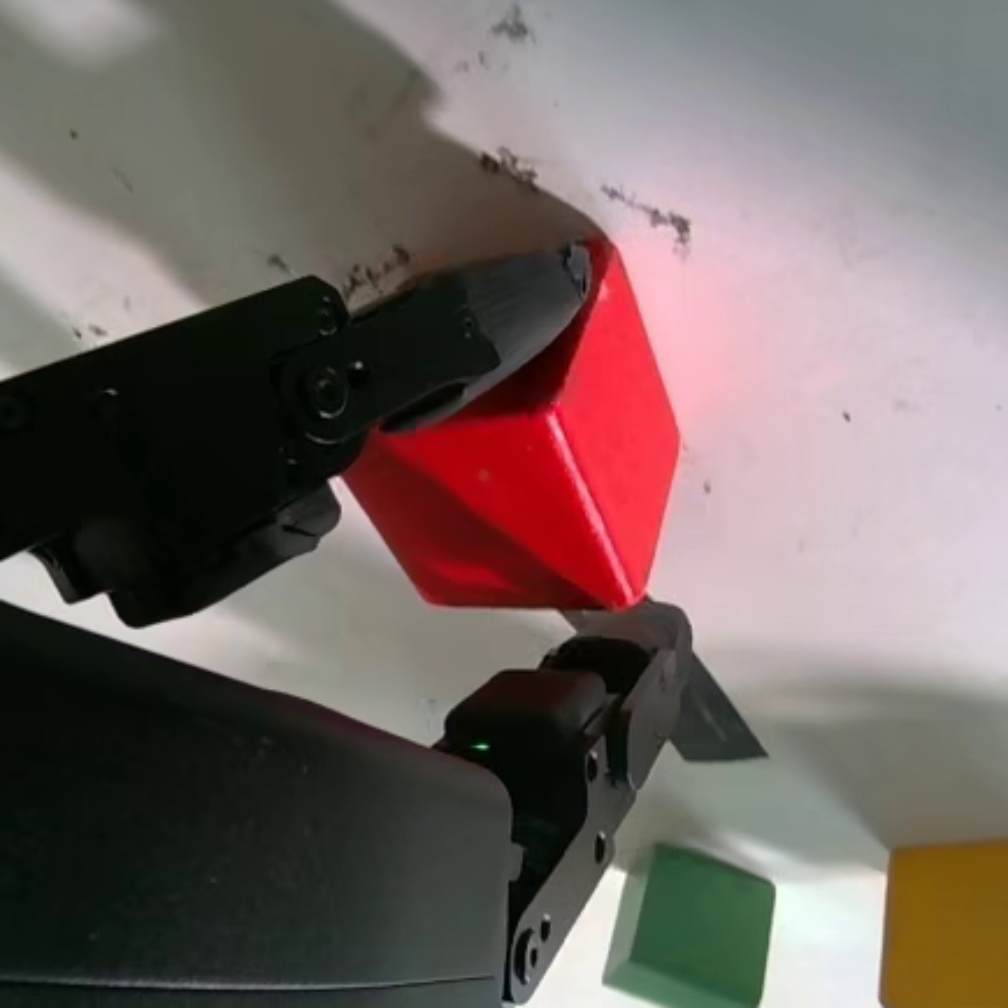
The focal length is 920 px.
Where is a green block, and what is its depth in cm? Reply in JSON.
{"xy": [690, 934], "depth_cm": 33.1}
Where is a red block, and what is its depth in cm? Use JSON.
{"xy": [526, 502], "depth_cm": 14.1}
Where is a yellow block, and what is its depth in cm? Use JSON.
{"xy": [1002, 944], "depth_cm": 25.9}
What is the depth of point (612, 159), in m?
0.150
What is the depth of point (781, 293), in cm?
15.9
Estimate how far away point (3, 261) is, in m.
0.213
